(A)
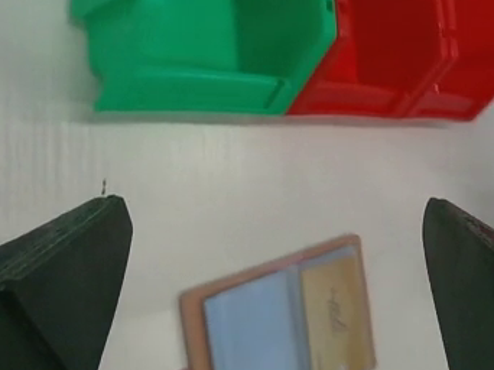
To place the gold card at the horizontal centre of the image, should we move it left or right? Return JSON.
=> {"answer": "left"}
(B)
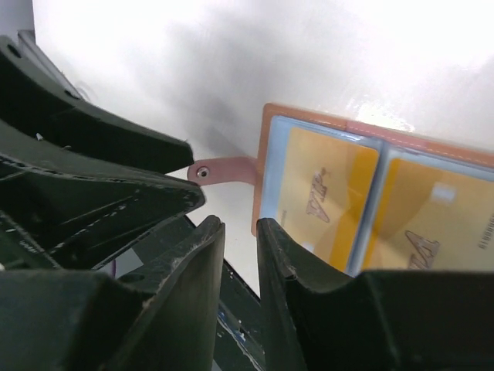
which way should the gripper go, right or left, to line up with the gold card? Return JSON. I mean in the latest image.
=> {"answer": "right"}
